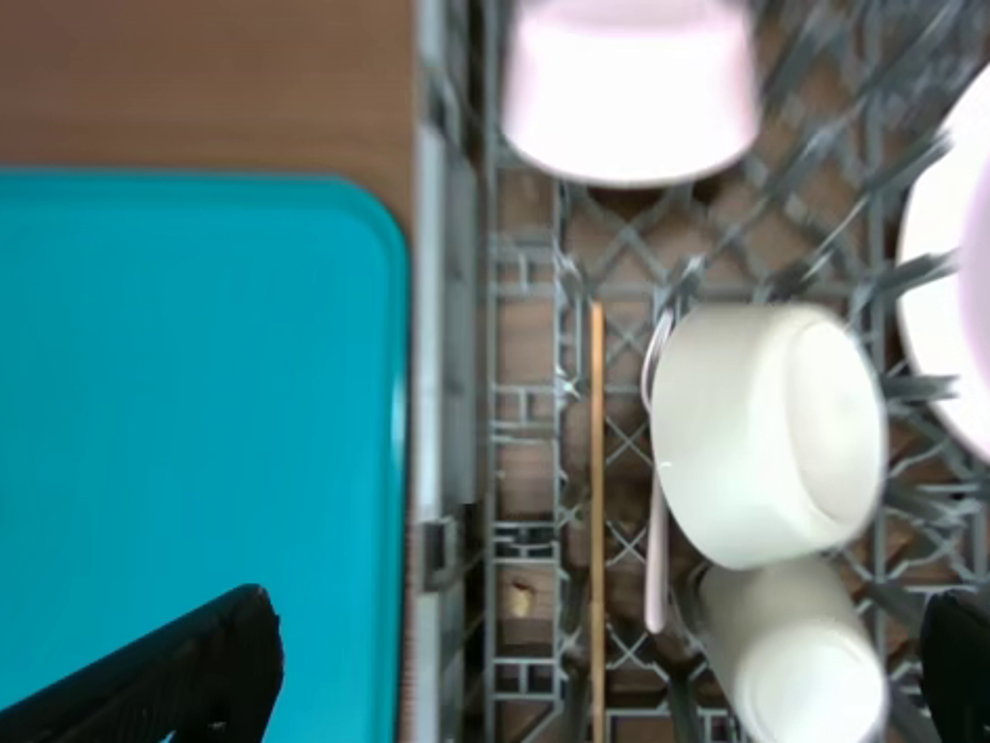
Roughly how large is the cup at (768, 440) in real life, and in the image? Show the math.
True size ≈ 10.2 cm
Edge pixels: (768, 305), (768, 563)
Size in the image = 563 − 305 = 258 px
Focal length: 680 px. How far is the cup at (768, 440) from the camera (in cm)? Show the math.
Depth = focal length × true size ÷ size in the image = 680 × 10.2 ÷ 258 = 26.9 cm
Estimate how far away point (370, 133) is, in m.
0.381
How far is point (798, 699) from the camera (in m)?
0.254
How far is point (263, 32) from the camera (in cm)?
38.4
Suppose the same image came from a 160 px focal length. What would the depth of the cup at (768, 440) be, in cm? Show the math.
Depth = focal length × true size ÷ size in the image = 160 × 10.2 ÷ 258 = 6.3 cm
